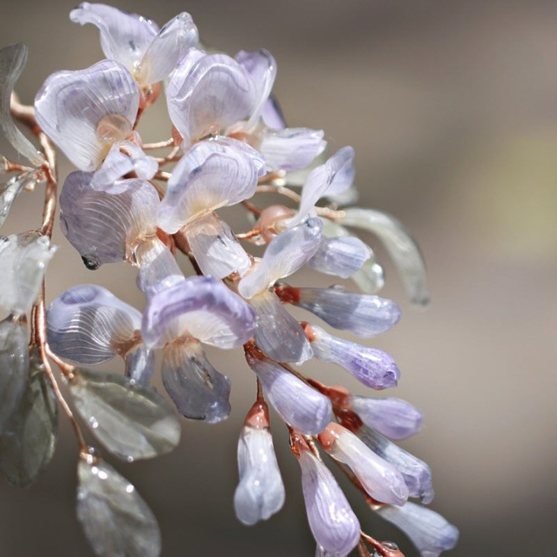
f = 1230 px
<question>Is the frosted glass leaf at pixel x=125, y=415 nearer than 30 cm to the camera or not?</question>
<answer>yes</answer>
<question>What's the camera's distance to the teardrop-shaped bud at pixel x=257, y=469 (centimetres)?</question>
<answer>16.3 cm</answer>
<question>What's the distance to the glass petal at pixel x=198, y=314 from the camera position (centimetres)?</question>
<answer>15.4 cm</answer>
